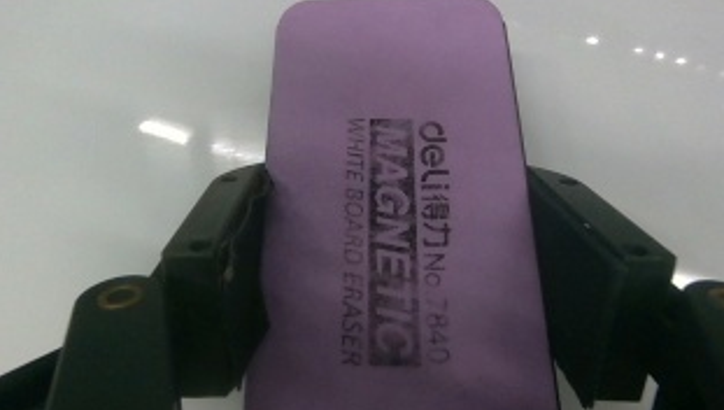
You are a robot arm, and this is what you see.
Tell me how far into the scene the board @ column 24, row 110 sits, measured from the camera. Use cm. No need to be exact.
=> 14 cm
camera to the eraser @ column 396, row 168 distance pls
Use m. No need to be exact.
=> 0.09 m
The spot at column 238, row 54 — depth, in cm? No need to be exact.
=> 14 cm
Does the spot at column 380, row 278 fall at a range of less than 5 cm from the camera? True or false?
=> false
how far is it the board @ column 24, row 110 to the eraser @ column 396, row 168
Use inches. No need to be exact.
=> 5 in
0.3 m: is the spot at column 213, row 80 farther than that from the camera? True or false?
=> false
